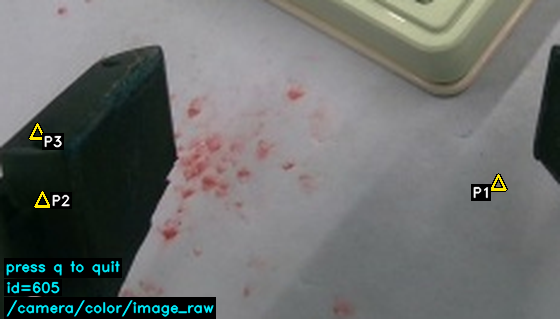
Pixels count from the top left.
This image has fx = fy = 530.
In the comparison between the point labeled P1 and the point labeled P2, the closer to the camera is the point labeled P2.
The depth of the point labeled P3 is 7.8 cm.
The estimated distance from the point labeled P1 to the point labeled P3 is 9.2 cm.
